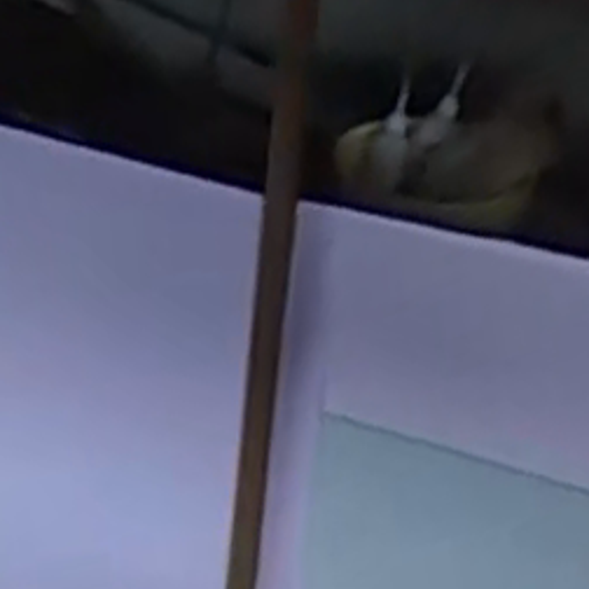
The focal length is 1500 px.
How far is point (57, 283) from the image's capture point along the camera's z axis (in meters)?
1.240

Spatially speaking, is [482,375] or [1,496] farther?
[1,496]

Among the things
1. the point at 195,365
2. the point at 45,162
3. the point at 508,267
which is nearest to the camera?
the point at 508,267

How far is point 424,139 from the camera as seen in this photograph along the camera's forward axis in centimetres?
131.2

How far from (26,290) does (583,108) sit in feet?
1.547

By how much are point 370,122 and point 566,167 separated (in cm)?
18.1

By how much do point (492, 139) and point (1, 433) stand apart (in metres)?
0.520

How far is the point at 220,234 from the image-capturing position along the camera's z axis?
118.6 centimetres

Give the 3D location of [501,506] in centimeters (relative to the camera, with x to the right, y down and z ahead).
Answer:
(15.0, 15.4, 107.3)

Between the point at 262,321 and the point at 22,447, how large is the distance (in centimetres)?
38.5

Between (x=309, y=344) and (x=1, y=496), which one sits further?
(x=1, y=496)

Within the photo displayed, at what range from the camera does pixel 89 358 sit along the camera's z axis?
51.39 inches

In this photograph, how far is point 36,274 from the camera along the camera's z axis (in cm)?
123.1

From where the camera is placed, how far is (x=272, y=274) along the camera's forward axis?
109.1cm

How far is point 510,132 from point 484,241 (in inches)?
8.04

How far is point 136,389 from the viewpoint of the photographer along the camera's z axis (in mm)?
1338

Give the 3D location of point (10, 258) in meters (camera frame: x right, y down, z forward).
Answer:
(-0.225, -0.028, 1.216)

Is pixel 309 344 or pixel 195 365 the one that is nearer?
pixel 309 344

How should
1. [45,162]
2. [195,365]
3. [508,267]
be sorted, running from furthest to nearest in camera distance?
[195,365], [45,162], [508,267]

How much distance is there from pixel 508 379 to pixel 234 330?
317mm

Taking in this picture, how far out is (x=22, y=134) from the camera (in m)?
1.128

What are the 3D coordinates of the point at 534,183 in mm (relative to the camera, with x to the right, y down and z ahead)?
(189, -88, 1180)

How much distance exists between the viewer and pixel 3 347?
129.6 cm
